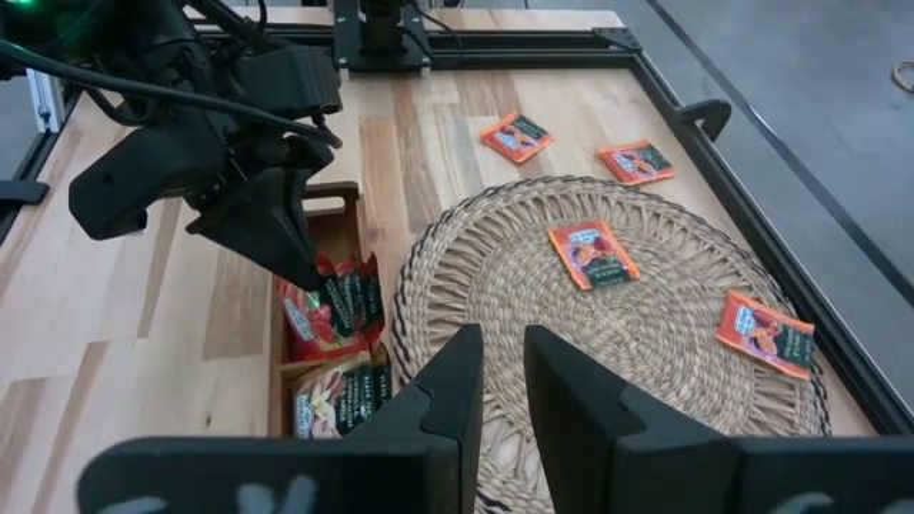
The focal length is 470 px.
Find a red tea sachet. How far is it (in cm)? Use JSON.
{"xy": [516, 136], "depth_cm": 55.9}
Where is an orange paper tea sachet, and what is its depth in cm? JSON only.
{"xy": [760, 330], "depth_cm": 41.3}
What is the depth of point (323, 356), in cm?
32.0
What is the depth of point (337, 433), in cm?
28.2
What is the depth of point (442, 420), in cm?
6.3
